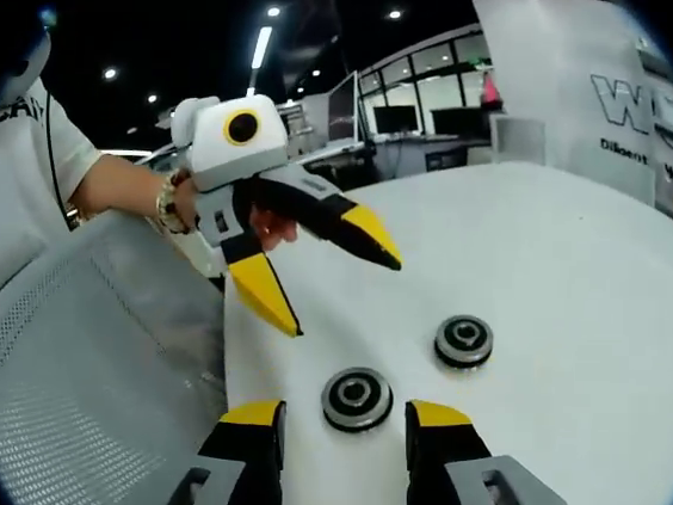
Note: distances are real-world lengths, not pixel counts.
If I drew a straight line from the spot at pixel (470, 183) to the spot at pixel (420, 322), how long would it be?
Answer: 51 centimeters
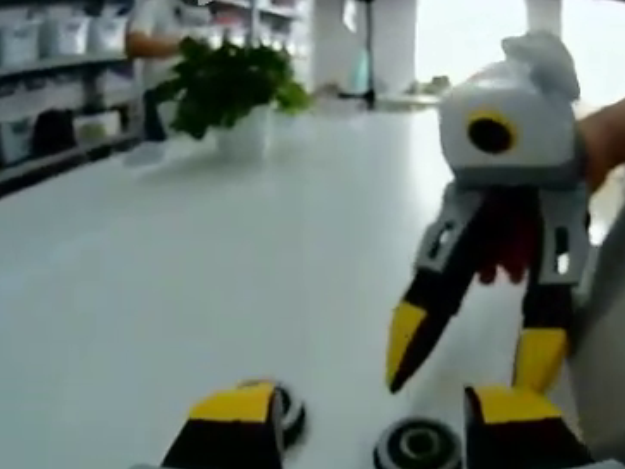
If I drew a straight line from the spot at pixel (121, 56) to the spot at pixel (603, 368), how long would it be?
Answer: 255 centimeters
